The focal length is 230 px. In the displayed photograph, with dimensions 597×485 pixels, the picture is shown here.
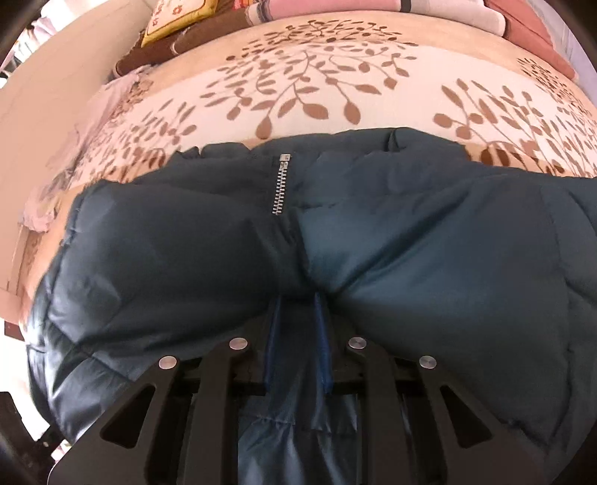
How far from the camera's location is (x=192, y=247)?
0.362 feet

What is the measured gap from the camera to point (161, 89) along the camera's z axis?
0.387m

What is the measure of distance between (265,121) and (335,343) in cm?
21.4

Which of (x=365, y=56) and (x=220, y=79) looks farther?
(x=220, y=79)

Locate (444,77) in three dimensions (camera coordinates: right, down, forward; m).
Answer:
(0.181, -0.204, 0.180)

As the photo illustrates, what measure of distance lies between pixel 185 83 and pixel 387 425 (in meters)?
0.542

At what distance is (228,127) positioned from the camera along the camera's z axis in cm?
22.5

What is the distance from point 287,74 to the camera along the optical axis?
0.242 metres

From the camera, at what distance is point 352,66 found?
0.720 feet

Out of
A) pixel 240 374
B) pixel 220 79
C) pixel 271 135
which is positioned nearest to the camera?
pixel 240 374

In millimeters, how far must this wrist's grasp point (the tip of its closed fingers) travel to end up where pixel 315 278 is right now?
23

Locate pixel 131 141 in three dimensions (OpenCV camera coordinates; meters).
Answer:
(-0.299, -0.187, 0.309)

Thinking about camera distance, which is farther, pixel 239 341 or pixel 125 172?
pixel 125 172

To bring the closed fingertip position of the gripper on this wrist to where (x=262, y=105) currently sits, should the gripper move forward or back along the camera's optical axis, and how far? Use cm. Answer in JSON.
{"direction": "forward", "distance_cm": 9.6}

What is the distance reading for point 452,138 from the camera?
0.151m

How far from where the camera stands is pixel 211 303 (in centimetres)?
11.4

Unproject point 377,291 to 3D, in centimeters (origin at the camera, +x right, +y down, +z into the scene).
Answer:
(3.9, 2.3, 10.4)

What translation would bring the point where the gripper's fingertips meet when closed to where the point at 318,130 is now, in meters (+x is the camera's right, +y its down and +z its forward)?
(0.019, -0.139, 0.059)

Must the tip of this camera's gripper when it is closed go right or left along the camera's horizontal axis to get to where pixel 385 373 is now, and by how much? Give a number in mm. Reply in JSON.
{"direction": "right", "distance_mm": 27}

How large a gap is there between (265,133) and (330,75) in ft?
0.387

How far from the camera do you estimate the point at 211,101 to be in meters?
0.269

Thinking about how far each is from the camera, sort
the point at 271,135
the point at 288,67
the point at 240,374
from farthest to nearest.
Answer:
the point at 288,67
the point at 271,135
the point at 240,374

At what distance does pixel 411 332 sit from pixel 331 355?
47 millimetres

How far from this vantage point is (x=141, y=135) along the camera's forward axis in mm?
301

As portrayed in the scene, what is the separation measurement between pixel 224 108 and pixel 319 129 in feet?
0.482

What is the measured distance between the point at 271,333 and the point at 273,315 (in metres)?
0.014

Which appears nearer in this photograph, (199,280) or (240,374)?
(240,374)
